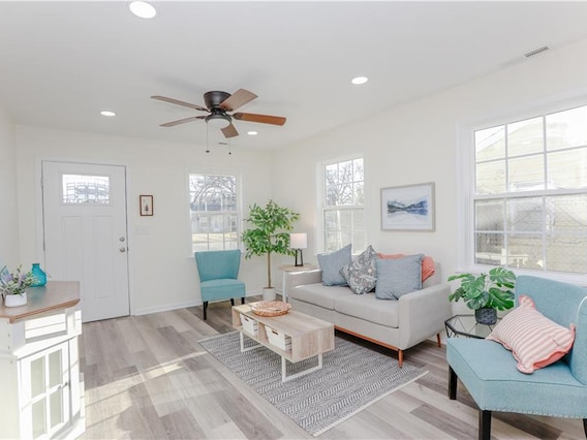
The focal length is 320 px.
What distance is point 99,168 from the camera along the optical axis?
4341mm

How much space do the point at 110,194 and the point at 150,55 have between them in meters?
2.68

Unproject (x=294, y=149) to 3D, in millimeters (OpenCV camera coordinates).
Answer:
(7, -1147, 5258)

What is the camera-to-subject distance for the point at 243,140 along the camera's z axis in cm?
497

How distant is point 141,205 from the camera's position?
4597mm

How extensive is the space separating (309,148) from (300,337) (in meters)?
3.15

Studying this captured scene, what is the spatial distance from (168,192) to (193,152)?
0.74 meters

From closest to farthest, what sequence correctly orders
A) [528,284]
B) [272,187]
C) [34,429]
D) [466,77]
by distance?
[34,429] → [528,284] → [466,77] → [272,187]

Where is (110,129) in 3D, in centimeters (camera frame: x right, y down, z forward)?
(-236, -116, 415)

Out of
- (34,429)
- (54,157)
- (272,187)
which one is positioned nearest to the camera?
(34,429)

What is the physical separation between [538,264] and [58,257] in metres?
5.20

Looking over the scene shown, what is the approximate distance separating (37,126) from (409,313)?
4684 millimetres

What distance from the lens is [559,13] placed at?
2023mm

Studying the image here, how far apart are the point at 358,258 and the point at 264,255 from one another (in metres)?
2.35

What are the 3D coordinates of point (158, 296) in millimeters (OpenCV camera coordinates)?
(-1976, 1127, 4729)

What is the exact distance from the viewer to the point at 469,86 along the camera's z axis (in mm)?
3023

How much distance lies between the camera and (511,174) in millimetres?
2904

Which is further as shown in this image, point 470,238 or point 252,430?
point 470,238

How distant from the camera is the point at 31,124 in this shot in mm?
3850

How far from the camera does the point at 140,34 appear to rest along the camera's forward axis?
2077 mm

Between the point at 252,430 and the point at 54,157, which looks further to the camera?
the point at 54,157

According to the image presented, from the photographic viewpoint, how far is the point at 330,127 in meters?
4.40

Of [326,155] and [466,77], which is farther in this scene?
[326,155]
